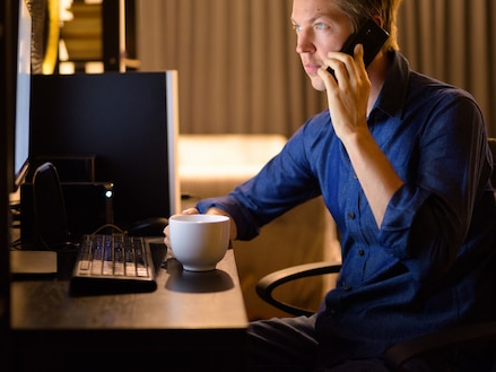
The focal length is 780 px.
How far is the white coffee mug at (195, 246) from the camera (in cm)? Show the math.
Endpoints: (169, 241), (230, 241)
Physical size ≈ 10.3 cm
Size in pixels = 230 - 169 = 61 px
Distance = focal length · physical size / size in pixels = 780 · 10.3 / 61 = 131.7 cm
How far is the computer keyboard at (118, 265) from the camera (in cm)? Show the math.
Endpoints: (72, 272), (156, 272)
Physical size ≈ 13.6 cm
Size in pixels = 156 - 72 = 84 px
Distance = focal length · physical size / size in pixels = 780 · 13.6 / 84 = 126.3 cm
